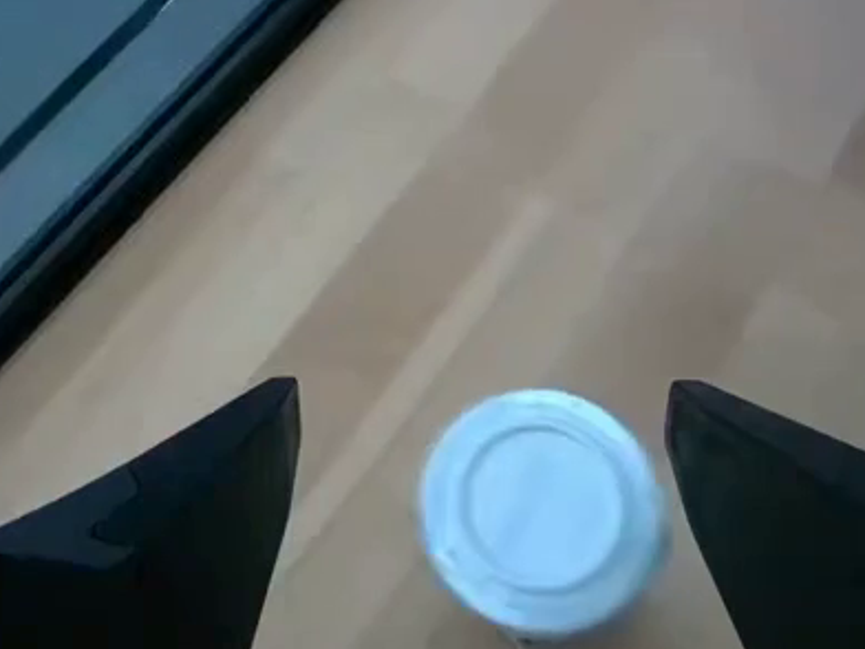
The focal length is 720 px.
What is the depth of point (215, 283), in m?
0.306
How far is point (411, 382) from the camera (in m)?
0.267
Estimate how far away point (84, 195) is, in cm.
32.3
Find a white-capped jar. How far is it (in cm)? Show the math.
Location: (541, 502)
Edge pixels: (451, 422), (630, 602)
Size in the image = sqrt((630 - 451)^2 + (602 - 422)^2) = 254 px
Real size: about 4.5 cm
Distance from the camera = focal length * real size / size in the image = 720 * 4.5 / 254 = 12.8 cm
